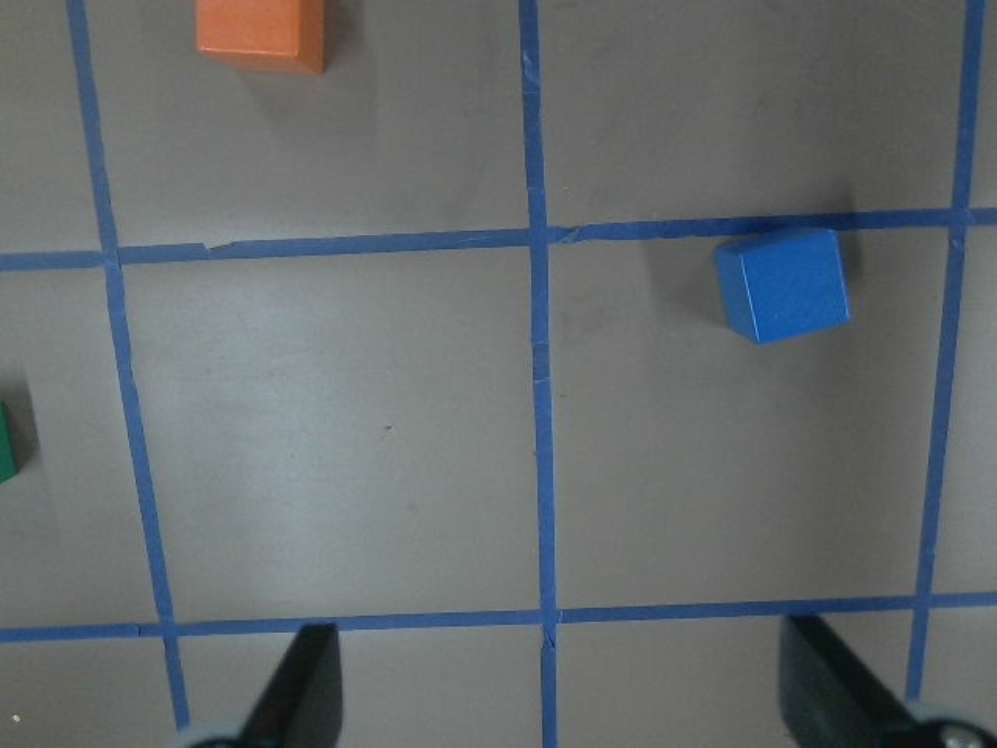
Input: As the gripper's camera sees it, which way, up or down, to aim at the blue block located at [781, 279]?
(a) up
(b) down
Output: a
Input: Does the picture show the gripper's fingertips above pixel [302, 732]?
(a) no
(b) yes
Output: b
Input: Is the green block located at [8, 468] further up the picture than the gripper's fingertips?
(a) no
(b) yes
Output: b
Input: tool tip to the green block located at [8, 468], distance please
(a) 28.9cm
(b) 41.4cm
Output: b
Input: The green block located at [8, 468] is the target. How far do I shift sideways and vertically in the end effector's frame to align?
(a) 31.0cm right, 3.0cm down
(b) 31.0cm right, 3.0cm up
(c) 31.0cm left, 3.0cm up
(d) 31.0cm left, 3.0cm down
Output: d
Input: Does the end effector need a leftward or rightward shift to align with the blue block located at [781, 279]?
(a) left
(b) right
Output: b
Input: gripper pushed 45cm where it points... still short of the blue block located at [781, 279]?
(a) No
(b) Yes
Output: a
